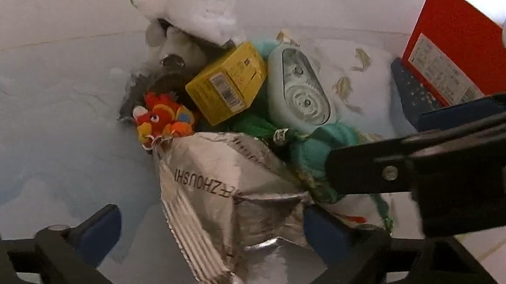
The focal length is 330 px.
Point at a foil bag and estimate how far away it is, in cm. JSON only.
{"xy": [229, 202], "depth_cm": 13.0}
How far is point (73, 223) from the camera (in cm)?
17.4
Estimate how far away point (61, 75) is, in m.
0.26
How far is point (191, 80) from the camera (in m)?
0.21
